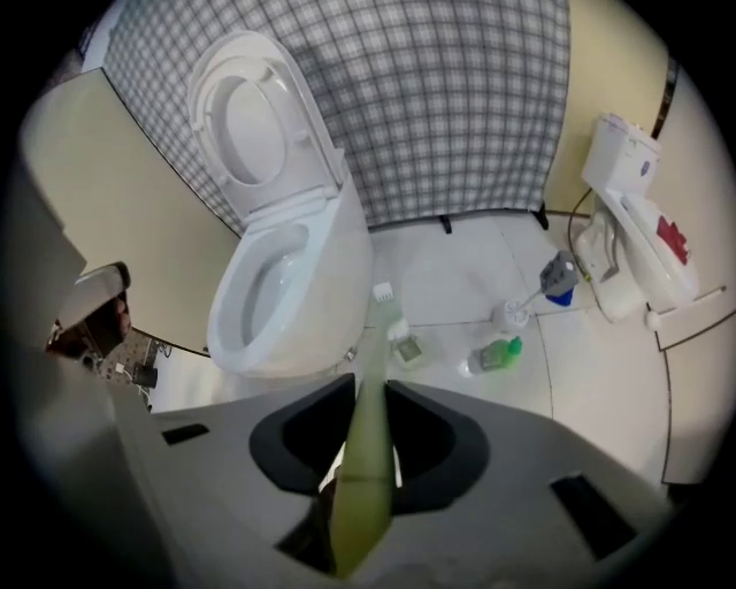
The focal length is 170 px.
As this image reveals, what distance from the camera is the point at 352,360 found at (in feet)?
2.017

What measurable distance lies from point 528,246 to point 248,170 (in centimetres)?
117.9

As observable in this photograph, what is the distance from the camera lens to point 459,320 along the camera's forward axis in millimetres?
608

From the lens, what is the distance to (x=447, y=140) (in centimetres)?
48.8

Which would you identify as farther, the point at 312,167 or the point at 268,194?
the point at 268,194

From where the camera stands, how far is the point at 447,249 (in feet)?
2.506

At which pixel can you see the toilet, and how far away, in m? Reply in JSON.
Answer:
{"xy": [346, 266], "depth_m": 0.465}

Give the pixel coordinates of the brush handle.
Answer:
(370, 392)

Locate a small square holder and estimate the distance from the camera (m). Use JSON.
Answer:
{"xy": [405, 344], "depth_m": 0.529}

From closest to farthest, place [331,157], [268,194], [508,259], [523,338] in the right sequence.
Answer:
[331,157] < [268,194] < [523,338] < [508,259]

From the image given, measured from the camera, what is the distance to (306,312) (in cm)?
31.6

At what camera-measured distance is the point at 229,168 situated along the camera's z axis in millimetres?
363

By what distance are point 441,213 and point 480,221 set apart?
22.6 cm

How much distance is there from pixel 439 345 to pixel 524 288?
17.57 inches

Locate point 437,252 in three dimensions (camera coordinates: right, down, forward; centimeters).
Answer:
(32.1, -18.7, 77.0)

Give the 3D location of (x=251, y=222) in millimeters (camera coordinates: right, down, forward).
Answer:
(-396, -235, 498)

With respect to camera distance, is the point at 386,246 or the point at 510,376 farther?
the point at 386,246

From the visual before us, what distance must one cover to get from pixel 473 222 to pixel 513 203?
0.235m

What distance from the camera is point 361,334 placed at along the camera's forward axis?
672mm

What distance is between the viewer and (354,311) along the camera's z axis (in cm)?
55.8
